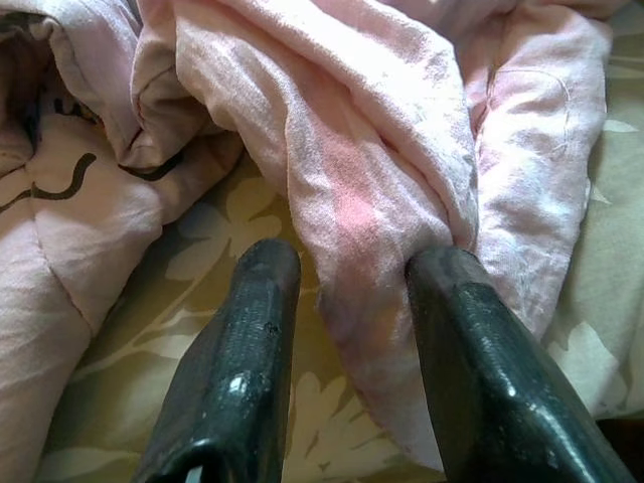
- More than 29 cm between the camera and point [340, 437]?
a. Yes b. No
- b. No
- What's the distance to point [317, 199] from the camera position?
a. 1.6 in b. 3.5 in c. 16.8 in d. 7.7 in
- b. 3.5 in
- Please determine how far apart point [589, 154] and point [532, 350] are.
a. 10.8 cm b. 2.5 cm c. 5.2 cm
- a. 10.8 cm
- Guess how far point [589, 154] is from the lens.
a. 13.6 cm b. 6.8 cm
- a. 13.6 cm
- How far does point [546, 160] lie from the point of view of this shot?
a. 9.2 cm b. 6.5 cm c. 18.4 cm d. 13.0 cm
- d. 13.0 cm
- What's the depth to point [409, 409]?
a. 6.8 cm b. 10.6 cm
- b. 10.6 cm
